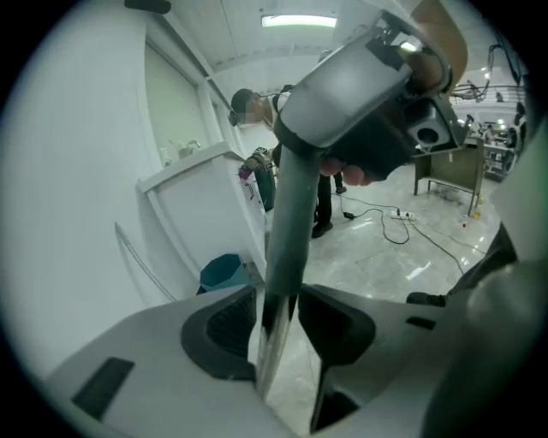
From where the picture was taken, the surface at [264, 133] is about 434.3 cm away.
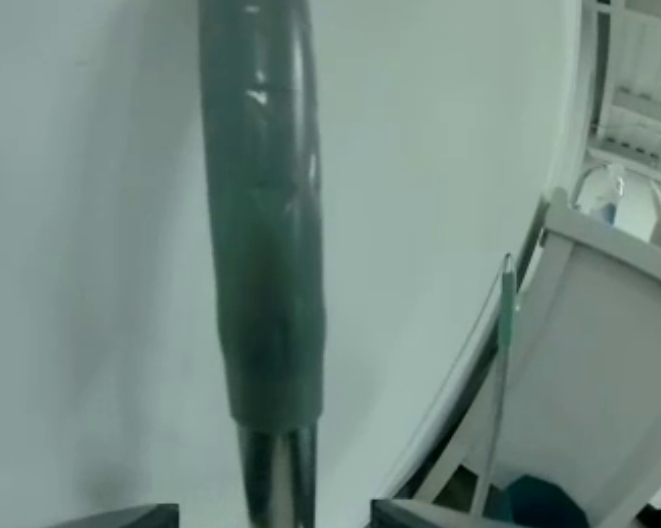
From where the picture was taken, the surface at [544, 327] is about 59.7 cm away.
